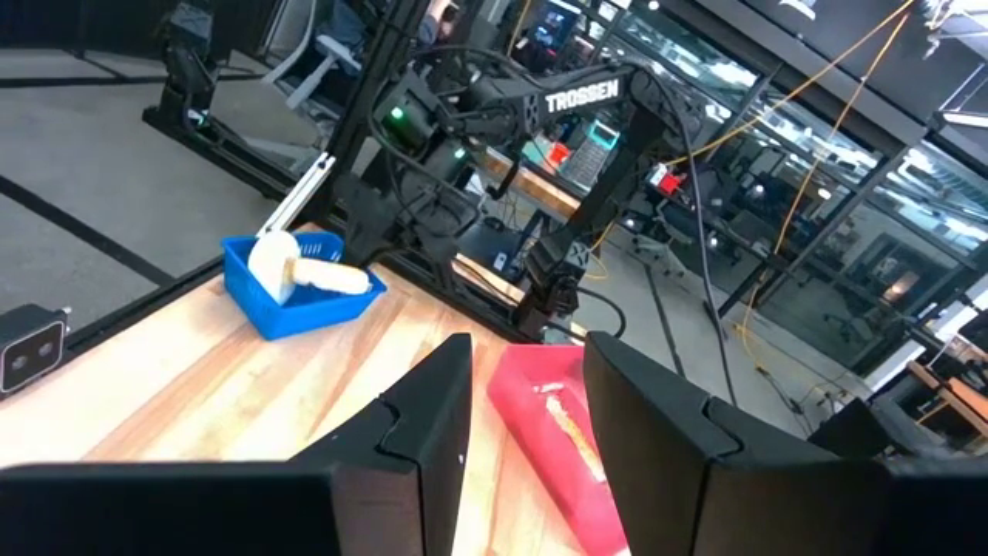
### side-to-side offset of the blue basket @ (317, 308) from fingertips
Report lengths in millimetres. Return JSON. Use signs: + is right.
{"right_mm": -188}

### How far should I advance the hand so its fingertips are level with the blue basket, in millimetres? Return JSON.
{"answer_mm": 375}

